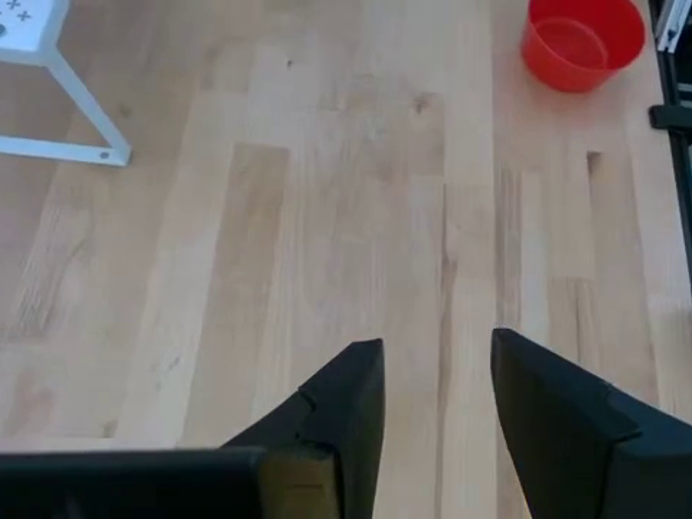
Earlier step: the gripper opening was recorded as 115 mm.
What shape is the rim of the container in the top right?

Its rim is round.

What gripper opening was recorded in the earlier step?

The recorded gripper opening was 115 mm.

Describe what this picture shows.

Two dark gripper fingers reach over a mostly bare wooden surface, with a red bowl at the top right and part of a white metal object at the top left.

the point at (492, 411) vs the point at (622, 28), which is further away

The point at (622, 28)

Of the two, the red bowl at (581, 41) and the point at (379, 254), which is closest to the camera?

The point at (379, 254)

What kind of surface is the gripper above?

A light wooden tabletop

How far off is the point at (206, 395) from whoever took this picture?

35.5 centimetres

